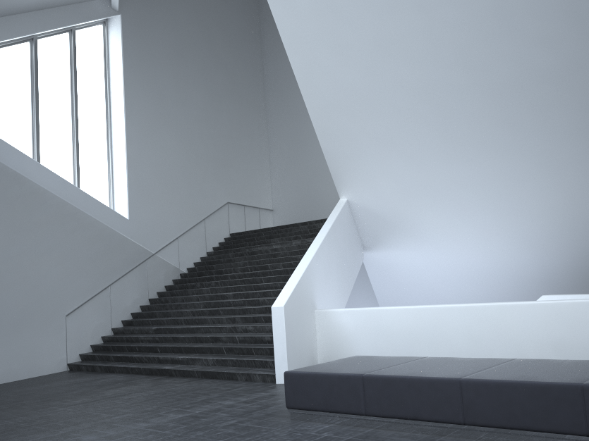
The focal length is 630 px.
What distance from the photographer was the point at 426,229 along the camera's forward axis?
49.7ft

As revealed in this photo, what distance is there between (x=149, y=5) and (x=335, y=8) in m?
9.89

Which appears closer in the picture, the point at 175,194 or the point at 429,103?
the point at 429,103

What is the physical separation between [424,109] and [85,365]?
9.27 m

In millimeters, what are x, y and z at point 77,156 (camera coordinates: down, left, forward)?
(-1662, 5629, 16454)

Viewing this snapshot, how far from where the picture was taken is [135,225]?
1746cm

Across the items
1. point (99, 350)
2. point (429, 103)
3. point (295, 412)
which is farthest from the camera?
point (99, 350)

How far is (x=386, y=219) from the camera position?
622 inches

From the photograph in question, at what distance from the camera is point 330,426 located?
6.93 metres

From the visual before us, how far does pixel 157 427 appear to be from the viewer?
761cm

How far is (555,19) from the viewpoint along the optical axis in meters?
8.95

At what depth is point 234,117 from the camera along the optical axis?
23.0 meters

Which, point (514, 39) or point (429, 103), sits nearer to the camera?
point (514, 39)

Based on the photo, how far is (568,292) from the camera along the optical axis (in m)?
14.1

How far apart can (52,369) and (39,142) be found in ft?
17.7

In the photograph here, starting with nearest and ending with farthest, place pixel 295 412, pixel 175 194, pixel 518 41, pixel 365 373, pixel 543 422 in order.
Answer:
1. pixel 543 422
2. pixel 365 373
3. pixel 295 412
4. pixel 518 41
5. pixel 175 194

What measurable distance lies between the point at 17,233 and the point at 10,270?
0.84 meters

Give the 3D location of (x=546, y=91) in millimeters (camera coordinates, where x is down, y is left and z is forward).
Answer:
(-2107, -4099, 10040)

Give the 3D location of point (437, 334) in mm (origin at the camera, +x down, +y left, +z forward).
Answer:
(1898, -2387, 10366)

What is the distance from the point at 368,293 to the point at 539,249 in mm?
9054

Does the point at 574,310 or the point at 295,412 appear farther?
the point at 574,310

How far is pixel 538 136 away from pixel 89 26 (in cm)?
1254

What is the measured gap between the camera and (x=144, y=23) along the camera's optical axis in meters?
18.8
